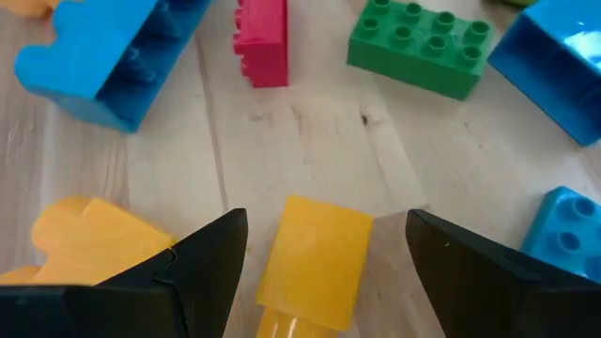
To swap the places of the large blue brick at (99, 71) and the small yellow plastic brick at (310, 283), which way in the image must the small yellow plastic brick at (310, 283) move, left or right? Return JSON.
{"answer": "left"}
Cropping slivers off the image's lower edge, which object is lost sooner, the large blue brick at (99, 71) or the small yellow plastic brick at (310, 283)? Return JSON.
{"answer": "the small yellow plastic brick"}
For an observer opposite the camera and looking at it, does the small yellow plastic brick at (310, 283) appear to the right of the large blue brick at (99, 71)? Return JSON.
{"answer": "no"}
